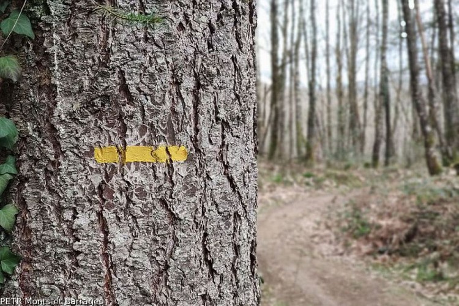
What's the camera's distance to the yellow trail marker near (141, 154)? 67.0 cm
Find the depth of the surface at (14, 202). 66.7 cm
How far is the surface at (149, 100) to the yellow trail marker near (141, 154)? 6.0 cm
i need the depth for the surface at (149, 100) 66.7 cm
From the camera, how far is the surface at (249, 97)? 73.5 cm
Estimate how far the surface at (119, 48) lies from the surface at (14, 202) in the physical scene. 20.5 cm
